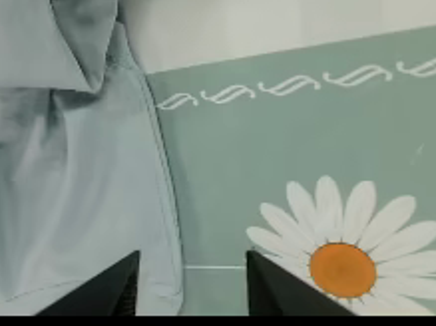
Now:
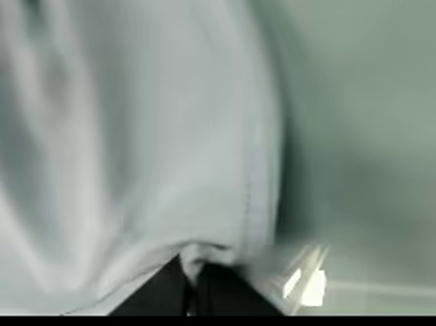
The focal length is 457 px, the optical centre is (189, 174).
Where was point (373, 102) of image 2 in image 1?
[196, 187]
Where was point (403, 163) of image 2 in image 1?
[207, 211]
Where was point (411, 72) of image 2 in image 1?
[209, 178]
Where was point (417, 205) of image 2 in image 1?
[212, 228]
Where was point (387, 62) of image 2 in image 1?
[201, 173]
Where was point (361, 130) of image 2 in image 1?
[191, 197]
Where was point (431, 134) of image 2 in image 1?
[216, 201]
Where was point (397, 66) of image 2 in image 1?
[204, 175]
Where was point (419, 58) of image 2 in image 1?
[211, 174]
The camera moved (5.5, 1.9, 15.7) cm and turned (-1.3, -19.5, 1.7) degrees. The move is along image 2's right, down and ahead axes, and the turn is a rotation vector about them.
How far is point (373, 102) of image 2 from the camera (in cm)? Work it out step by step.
In image 1: (196, 187)
Lens distortion: small
Without the rotation = (196, 187) rotated by (1.3, 19.5, -1.7) degrees = (359, 174)
Disparity in y = 174 − 102 = 72 px
Pixels from centre = 174 − 174 = 0 px
Depth = (focal length × move down − pixels from centre × move ahead) / disparity = (457 × 1.9 − 0 × 15.7) / 72 = (868.3 − 0) / 72 = 868.3 / 72 = 12.1 cm
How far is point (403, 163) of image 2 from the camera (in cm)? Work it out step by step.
In image 1: (207, 211)
Lens distortion: small
Without the rotation = (207, 211) rotated by (1.3, 19.5, -1.7) degrees = (372, 200)
Disparity in y = 200 − 163 = 37 px
Pixels from centre = 200 − 174 = 26 px
Depth = (focal length × move down − pixels from centre × move ahead) / disparity = (457 × 1.9 − 26 × 15.7) / 37 = (868.3 − 408.2) / 37 = 460.1 / 37 = 12.4 cm
